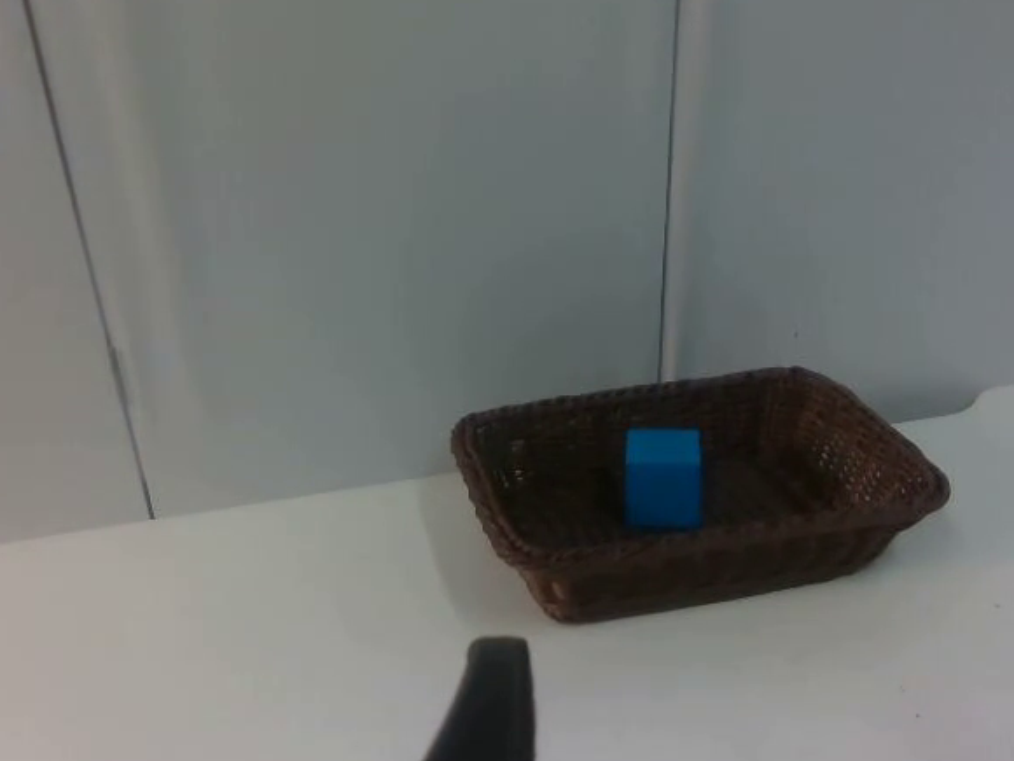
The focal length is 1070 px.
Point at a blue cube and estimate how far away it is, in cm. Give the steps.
Pixel: (663, 476)
Edge pixels: (625, 480), (701, 480)
Size in pixels = 701 - 625 = 76 px
True size ~ 5.0 cm
Distance from the camera = focal length * true size / size in pixels = 1070 * 5.0 / 76 = 70.4 cm
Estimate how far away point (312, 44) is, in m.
0.66
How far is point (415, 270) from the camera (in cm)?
74.4
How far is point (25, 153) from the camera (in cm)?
65.0
